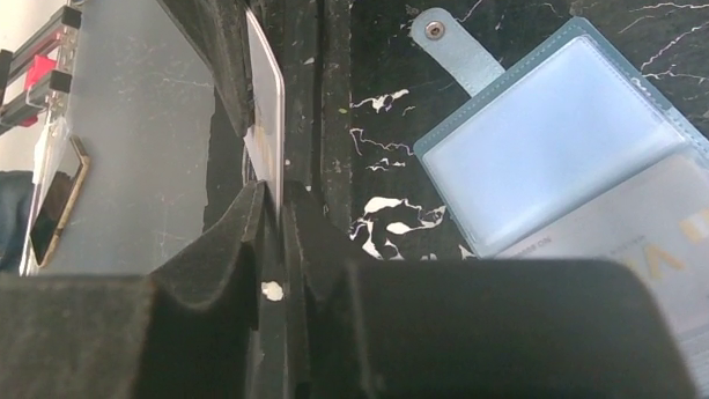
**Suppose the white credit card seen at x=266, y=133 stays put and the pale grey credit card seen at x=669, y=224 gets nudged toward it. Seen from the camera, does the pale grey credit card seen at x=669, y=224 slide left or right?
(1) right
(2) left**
2

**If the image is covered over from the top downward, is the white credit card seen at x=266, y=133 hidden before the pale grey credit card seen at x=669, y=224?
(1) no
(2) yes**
2

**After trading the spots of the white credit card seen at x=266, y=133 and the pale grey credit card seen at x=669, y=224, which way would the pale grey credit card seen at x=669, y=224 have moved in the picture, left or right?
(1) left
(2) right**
1

